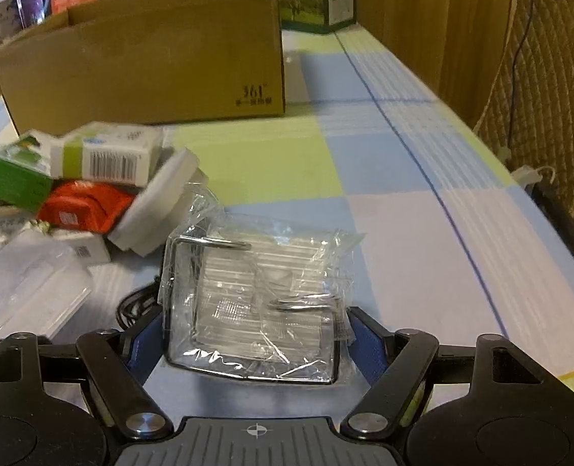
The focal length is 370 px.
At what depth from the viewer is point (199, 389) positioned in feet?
0.573

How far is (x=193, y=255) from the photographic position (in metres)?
0.130

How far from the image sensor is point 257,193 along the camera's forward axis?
0.290 m

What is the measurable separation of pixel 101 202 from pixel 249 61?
206mm

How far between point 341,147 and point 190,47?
17.2cm

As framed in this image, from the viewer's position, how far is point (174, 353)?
0.117 metres

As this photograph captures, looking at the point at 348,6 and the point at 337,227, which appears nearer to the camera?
the point at 337,227

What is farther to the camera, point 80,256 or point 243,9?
point 243,9

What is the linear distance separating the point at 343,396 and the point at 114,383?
0.431 feet

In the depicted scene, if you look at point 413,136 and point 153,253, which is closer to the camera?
point 153,253

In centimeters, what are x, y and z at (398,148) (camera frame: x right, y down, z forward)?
(10.4, -7.7, 33.5)

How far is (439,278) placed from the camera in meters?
0.222

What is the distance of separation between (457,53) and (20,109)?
0.947m

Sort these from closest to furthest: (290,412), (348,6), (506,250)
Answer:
(290,412) → (506,250) → (348,6)

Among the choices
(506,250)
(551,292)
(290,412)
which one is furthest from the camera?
(506,250)

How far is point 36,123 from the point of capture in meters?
0.364

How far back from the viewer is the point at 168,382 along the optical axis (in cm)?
17.6

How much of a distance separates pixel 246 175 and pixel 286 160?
39 mm

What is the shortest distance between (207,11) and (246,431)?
0.343 meters

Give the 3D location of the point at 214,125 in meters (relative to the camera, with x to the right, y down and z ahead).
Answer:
(-0.074, -0.111, 0.377)

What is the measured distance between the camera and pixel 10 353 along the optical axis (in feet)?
0.222

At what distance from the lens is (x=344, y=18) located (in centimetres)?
62.8

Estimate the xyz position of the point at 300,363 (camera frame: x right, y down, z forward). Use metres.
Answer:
(0.005, 0.042, 0.117)
